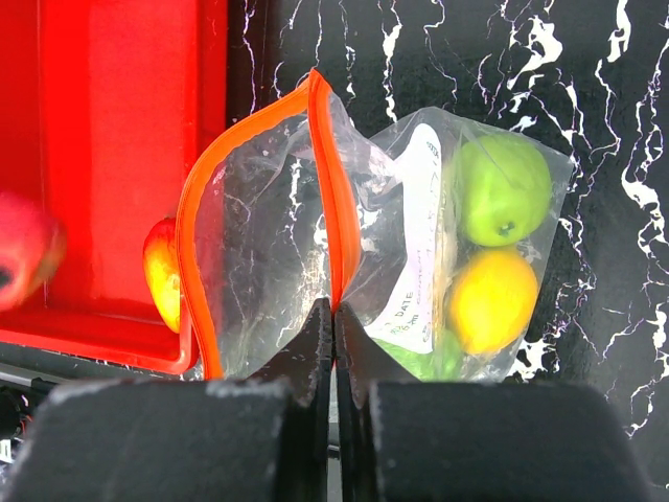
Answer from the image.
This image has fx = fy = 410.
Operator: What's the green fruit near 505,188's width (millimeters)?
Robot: Approx. 72 millimeters.
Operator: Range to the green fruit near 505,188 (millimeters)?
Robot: Approx. 303 millimeters.
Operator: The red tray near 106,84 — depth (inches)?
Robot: Approx. 18.1 inches.
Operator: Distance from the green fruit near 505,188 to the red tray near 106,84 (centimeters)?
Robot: Approx. 44.4 centimeters.
